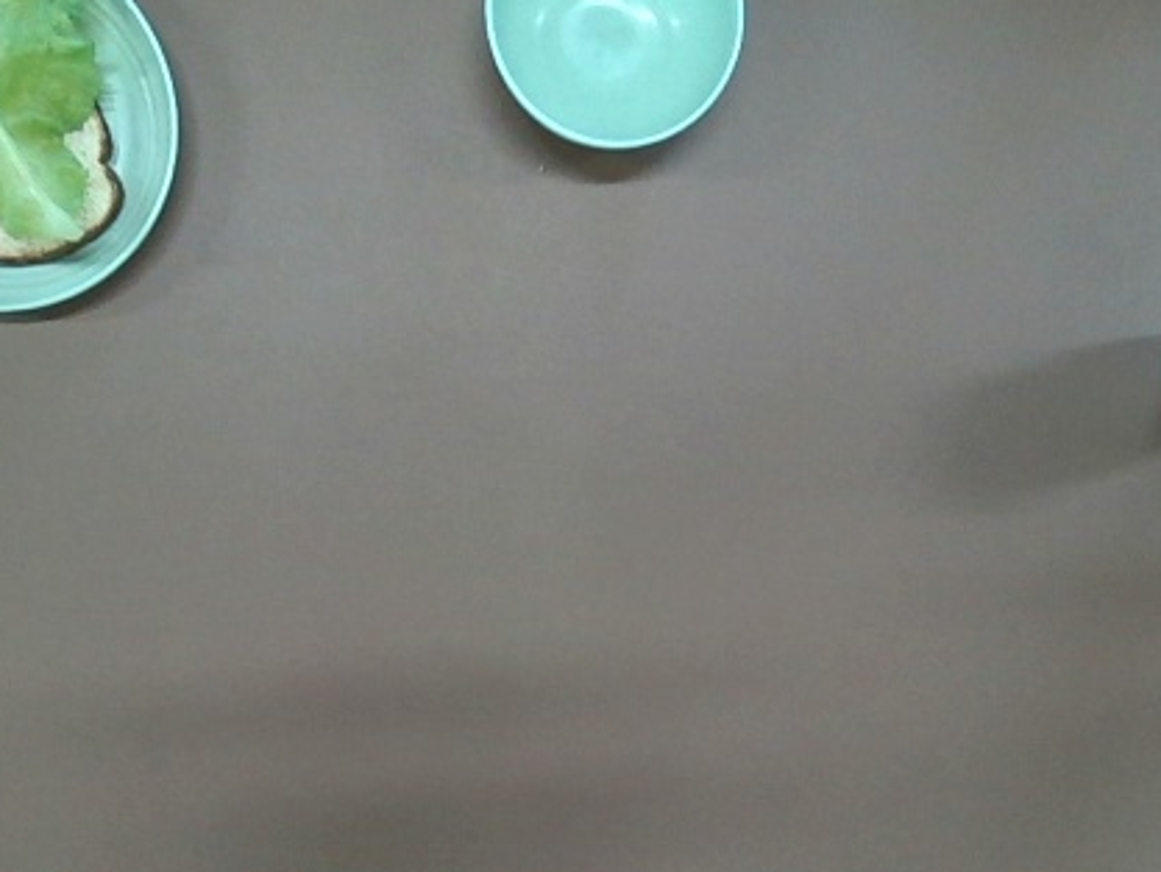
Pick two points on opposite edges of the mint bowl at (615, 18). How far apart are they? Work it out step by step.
Physical size ≈ 13.6 cm
Edge pixels: (485, 18), (741, 18)
Size in pixels = 741 - 485 = 256 px
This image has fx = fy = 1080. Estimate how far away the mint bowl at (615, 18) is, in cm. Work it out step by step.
Distance from the camera = focal length × physical size / size in pixels = 1080 × 13.6 / 256 = 57.4 cm
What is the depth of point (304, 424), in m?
0.622
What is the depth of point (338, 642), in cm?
64.2
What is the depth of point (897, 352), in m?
0.644
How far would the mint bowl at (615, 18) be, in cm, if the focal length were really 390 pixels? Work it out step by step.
Distance from the camera = focal length × physical size / size in pixels = 390 × 13.6 / 256 = 20.7 cm
